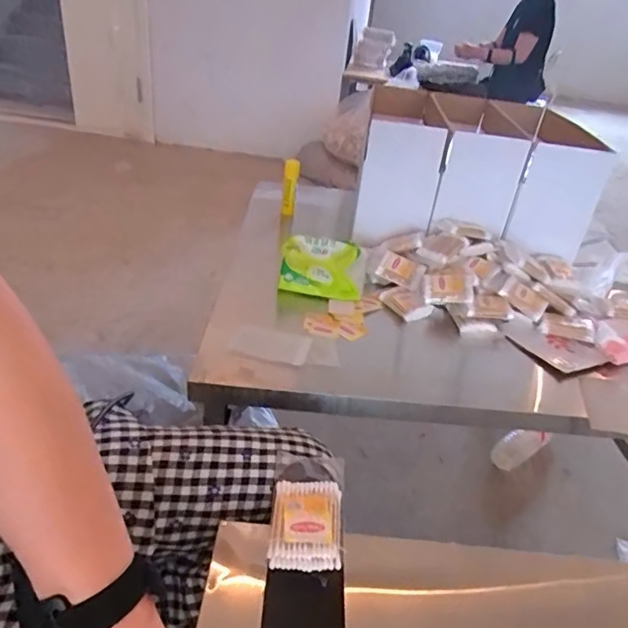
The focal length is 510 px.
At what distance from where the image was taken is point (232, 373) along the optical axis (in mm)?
612

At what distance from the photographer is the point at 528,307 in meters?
0.798

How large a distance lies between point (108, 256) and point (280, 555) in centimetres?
175.1

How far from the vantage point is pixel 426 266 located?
845 mm

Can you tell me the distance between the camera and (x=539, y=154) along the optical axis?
0.850 m

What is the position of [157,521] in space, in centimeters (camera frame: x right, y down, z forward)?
(-13.3, 17.6, 42.9)

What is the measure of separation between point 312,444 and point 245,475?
8.7cm

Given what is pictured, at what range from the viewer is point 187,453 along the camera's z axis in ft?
1.471

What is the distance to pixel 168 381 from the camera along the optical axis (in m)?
1.001

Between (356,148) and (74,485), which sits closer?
(74,485)

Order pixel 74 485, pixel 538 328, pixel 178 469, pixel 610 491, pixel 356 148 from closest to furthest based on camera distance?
pixel 74 485
pixel 178 469
pixel 538 328
pixel 610 491
pixel 356 148

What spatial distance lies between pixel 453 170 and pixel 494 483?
0.712m

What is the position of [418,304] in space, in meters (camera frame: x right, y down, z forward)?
(0.161, -0.014, 0.777)

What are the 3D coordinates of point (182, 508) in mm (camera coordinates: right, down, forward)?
(-113, 167, 435)

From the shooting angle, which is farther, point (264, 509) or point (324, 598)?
point (264, 509)

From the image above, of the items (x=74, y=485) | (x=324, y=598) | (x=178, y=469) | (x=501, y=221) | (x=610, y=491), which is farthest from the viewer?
(x=610, y=491)

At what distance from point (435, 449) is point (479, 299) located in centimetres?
58.3

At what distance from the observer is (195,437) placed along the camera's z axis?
0.463m

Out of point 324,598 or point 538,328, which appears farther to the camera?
point 538,328

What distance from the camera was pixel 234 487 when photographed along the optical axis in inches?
17.84

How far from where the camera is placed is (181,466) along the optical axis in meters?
0.441

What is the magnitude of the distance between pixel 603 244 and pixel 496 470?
0.557 metres

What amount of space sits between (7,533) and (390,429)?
3.442ft
